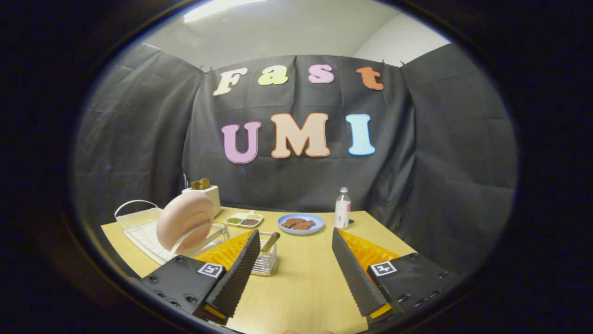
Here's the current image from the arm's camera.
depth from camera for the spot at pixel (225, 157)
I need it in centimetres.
96.0 centimetres
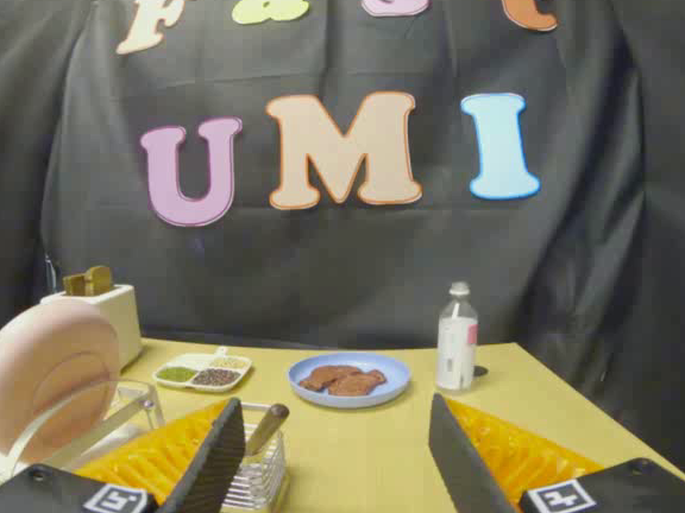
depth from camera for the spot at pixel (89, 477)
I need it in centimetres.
6.8 centimetres
